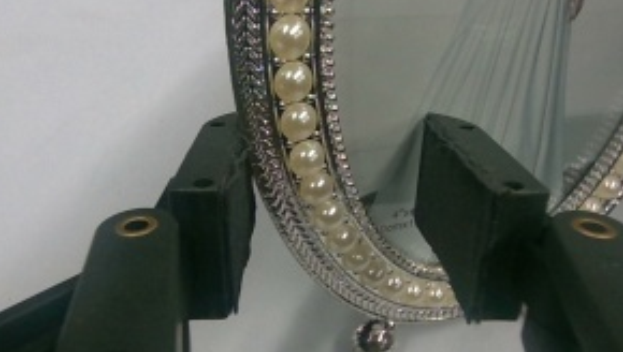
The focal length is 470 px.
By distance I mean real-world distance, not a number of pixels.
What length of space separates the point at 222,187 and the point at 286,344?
0.075m

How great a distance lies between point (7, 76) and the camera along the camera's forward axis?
186 millimetres

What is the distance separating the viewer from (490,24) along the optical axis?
106mm

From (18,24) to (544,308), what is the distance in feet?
0.765

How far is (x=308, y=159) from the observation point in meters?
0.088

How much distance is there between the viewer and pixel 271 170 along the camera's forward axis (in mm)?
88

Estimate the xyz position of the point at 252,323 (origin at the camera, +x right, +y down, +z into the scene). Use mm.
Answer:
(-17, 43, 138)

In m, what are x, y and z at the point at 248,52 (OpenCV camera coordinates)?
(-0.011, -0.021, 0.080)

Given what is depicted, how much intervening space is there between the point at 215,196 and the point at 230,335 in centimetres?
7.4

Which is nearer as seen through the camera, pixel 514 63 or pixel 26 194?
pixel 514 63

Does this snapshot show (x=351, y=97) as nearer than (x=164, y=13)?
Yes

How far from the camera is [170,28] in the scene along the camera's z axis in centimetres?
21.9

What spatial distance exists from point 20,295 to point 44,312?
83 millimetres

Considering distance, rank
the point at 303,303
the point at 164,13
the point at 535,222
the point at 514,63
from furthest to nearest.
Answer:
the point at 164,13, the point at 303,303, the point at 514,63, the point at 535,222

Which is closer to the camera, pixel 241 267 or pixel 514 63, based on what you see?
pixel 241 267

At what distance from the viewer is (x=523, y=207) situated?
7.6 cm

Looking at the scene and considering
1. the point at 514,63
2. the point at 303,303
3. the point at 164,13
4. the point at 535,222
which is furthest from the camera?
the point at 164,13

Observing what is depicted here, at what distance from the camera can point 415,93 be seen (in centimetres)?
10.3

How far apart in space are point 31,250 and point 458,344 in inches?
5.28

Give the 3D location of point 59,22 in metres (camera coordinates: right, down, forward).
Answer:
(-0.116, -0.071, 0.212)

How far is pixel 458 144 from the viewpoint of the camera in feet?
0.304

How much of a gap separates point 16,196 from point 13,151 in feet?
0.067

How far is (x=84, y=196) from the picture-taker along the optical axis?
0.157 metres
